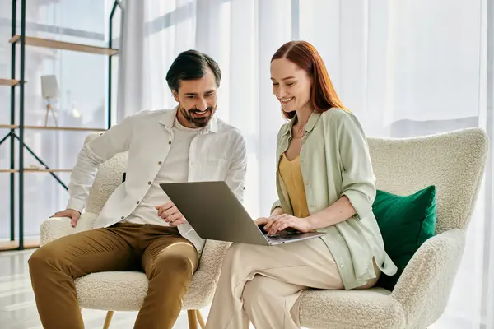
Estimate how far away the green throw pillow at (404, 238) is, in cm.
167.1
